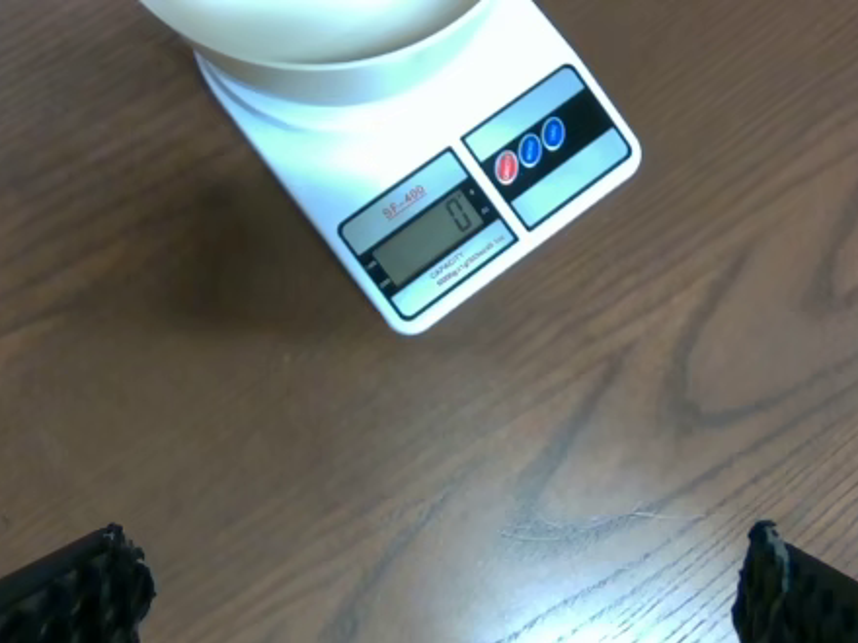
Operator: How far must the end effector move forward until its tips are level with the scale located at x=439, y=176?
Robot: Approximately 0.233 meters.
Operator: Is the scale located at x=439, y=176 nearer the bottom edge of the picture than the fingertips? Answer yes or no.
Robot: No.
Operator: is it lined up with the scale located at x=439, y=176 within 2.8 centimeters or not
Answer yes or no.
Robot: yes
